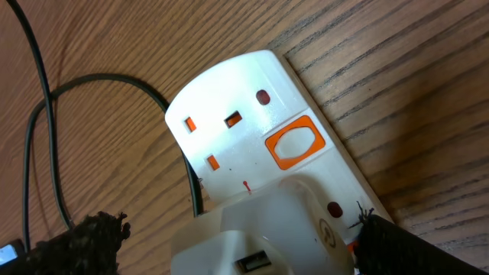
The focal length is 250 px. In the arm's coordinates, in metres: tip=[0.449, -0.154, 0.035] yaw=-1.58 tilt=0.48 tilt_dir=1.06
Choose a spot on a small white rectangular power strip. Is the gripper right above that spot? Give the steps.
Small white rectangular power strip: at (253, 131)
Going straight down, the gripper lands at: (241, 227)
Error right in the picture ~ -0.003 m
Error up in the picture ~ 0.034 m
Picture right, in the arm's axes = (cos(yaw), sin(yaw)) = (cos(-1.58), sin(-1.58)) = (-0.009, -1.000)
Picture up, in the arm's axes = (-sin(yaw), cos(yaw)) = (1.000, -0.009)
Move = error right * picture right + error up * picture up = -0.003 * (-0.009, -1.000) + 0.034 * (1.000, -0.009) = (0.034, 0.003) m
Goal = tip + move = (0.449, -0.154) + (0.034, 0.003) = (0.483, -0.151) m
Length of the move = sqrt(0.034**2 + 0.003**2) = 0.034 m
Lined up (within 0.02 m)? 0.034 >= 0.02, so no
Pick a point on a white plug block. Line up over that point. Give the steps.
White plug block: at (260, 228)
Going straight down, the gripper lands at: (241, 227)
Error right in the picture ~ 0.012 m
Error up in the picture ~ 0.008 m
Picture right, in the arm's axes = (cos(yaw), sin(yaw)) = (cos(-1.58), sin(-1.58)) = (-0.009, -1.000)
Picture up, in the arm's axes = (-sin(yaw), cos(yaw)) = (1.000, -0.009)
Move = error right * picture right + error up * picture up = 0.012 * (-0.009, -1.000) + 0.008 * (1.000, -0.009) = (0.008, -0.012) m
Goal = tip + move = (0.449, -0.154) + (0.008, -0.012) = (0.457, -0.166) m
Length of the move = sqrt(0.008**2 + (-0.012)**2) = 0.014 m
Lined up before moving (within 0.02 m)? 0.014 < 0.02, so yes
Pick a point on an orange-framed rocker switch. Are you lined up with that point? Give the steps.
Orange-framed rocker switch: at (291, 141)
Going straight down, the gripper lands at: (241, 227)
Error right in the picture ~ 0.013 m
Error up in the picture ~ 0.031 m
Picture right, in the arm's axes = (cos(yaw), sin(yaw)) = (cos(-1.58), sin(-1.58)) = (-0.009, -1.000)
Picture up, in the arm's axes = (-sin(yaw), cos(yaw)) = (1.000, -0.009)
Move = error right * picture right + error up * picture up = 0.013 * (-0.009, -1.000) + 0.031 * (1.000, -0.009) = (0.031, -0.013) m
Goal = tip + move = (0.449, -0.154) + (0.031, -0.013) = (0.480, -0.167) m
Length of the move = sqrt(0.031**2 + (-0.013)**2) = 0.034 m
Lined up (within 0.02 m)? 0.034 >= 0.02, so no
